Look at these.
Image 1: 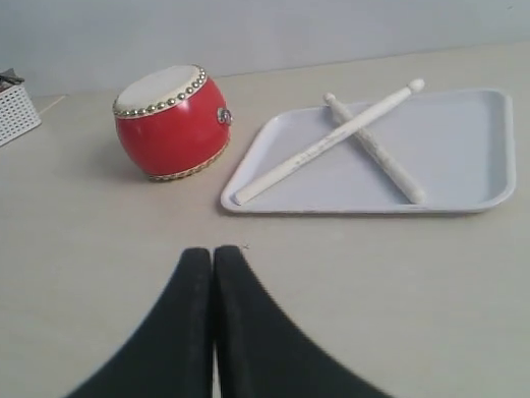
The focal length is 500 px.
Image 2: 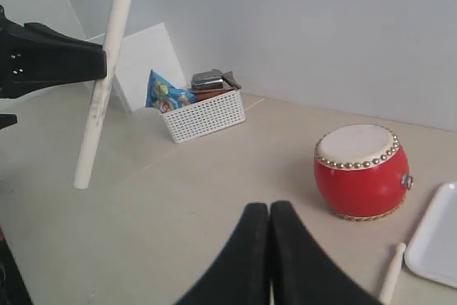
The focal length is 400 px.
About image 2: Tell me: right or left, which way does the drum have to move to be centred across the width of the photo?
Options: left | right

left

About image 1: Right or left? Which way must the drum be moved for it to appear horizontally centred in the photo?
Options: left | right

right

